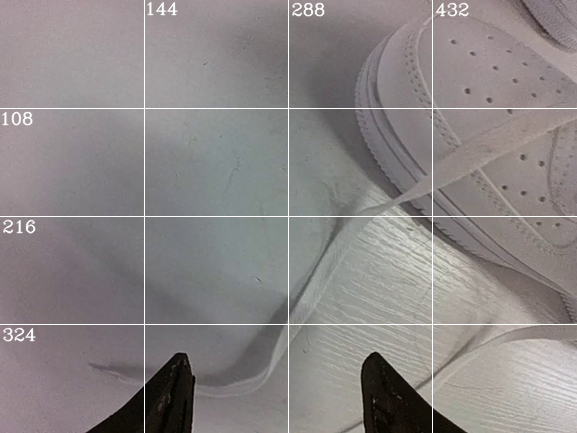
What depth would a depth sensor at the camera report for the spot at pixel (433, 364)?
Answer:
13.3 cm
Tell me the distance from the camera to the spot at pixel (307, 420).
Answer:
13.5 cm
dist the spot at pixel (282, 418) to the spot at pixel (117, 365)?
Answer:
9.3 cm
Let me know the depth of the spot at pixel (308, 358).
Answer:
13.5 cm
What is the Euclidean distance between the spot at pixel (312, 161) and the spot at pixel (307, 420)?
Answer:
13.2 cm
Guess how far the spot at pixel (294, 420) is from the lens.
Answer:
13.5 cm
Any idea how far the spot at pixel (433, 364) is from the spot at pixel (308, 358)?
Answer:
6.7 cm
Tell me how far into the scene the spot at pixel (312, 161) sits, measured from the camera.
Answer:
13.5 cm
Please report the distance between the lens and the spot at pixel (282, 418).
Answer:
13.5 cm
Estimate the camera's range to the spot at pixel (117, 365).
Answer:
13.7 cm
